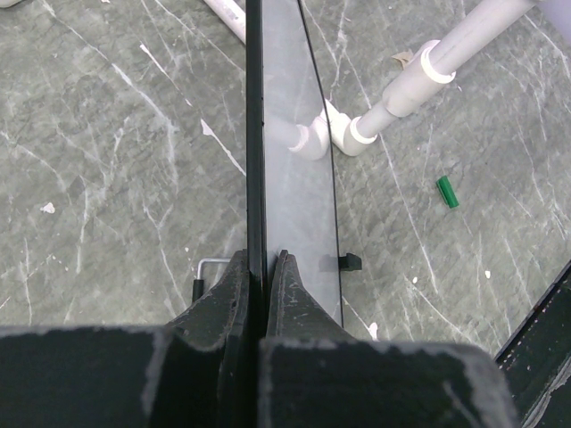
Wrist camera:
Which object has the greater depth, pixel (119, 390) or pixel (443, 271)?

pixel (443, 271)

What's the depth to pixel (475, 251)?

48.7 cm

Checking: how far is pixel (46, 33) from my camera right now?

40.9 cm

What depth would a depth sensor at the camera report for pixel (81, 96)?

40.2 cm

